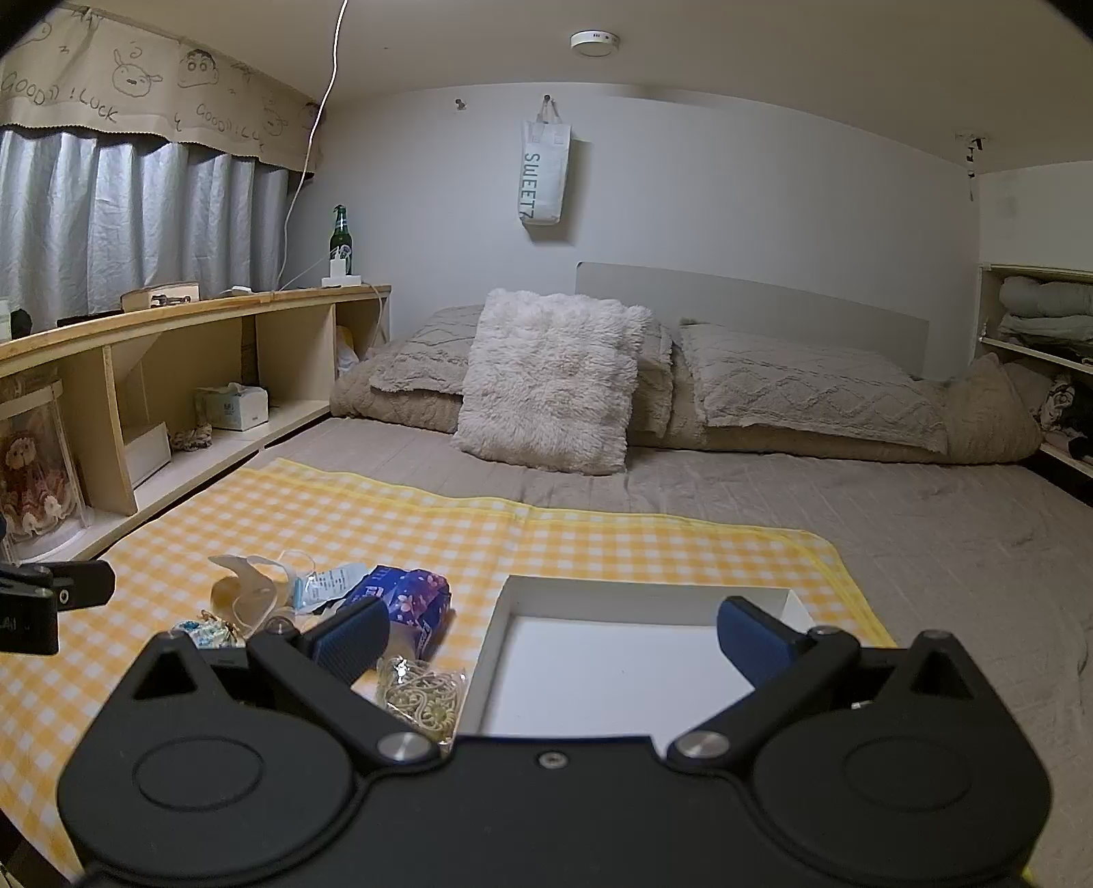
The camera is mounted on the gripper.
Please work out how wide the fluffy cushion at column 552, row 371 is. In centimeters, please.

I'd put it at 34.4 cm.

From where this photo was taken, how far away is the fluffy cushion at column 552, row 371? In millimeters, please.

Its depth is about 972 mm.

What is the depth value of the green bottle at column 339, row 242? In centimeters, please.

About 131.8 cm.

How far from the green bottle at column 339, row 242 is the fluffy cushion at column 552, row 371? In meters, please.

Somewhere around 0.882 m.

